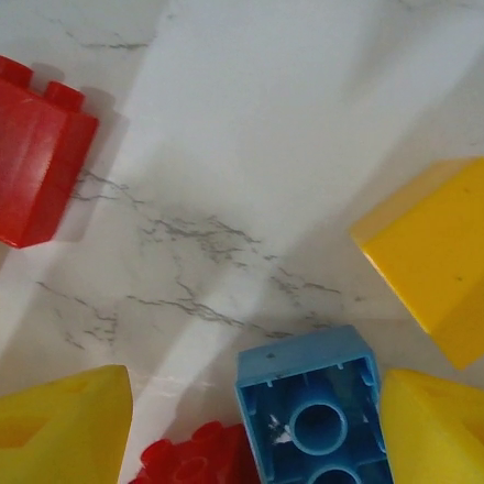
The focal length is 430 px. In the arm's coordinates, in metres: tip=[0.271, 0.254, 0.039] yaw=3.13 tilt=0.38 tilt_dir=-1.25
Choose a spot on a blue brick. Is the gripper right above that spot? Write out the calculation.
Blue brick: at (306, 387)
Spot straight below the gripper: (259, 382)
Offset right in the image ≈ 0.011 m
Offset up in the image ≈ -0.002 m
Image right, in the arm's axes = (cos(yaw), sin(yaw)) = (cos(3.13), sin(3.13)) = (-1.000, 0.012)
Image up, in the arm's axes = (-sin(yaw), cos(yaw)) = (-0.012, -1.000)
Move = offset right × image right + offset up × image up = 0.011 × (-1.000, 0.012) + (-0.002) × (-0.012, -1.000) = (-0.011, 0.002) m
Goal = tip + move = (0.271, 0.254) + (-0.011, 0.002) = (0.260, 0.256) m
Distance to move = √((-0.011)² + 0.002²) = 0.011 m
Lined up (within 0.02 m)? 0.011 < 0.02, so yes
